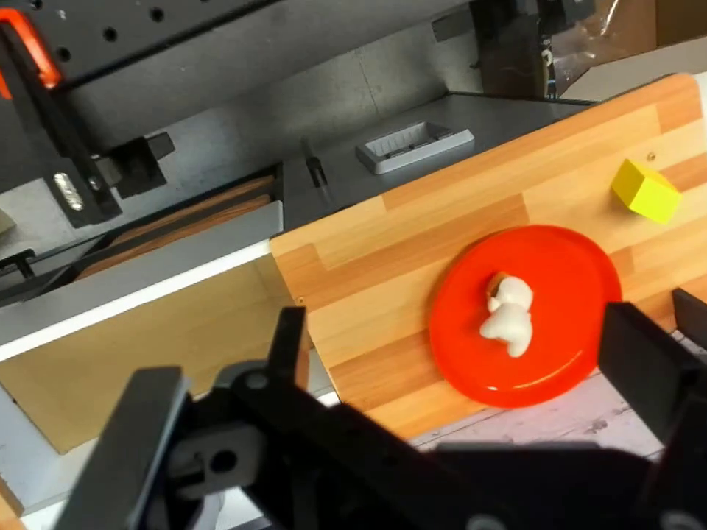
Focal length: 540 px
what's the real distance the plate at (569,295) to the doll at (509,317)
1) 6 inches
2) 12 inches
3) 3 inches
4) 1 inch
3)
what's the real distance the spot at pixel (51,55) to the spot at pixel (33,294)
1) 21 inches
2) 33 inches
1)
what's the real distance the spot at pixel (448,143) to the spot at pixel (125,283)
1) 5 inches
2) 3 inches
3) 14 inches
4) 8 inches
3)
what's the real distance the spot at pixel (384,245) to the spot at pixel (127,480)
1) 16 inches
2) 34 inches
1)
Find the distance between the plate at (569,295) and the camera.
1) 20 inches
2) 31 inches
1)
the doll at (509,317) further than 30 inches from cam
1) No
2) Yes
1)
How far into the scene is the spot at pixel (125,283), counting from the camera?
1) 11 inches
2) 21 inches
2)
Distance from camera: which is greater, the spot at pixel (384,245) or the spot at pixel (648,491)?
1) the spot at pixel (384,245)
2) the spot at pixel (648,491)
1)
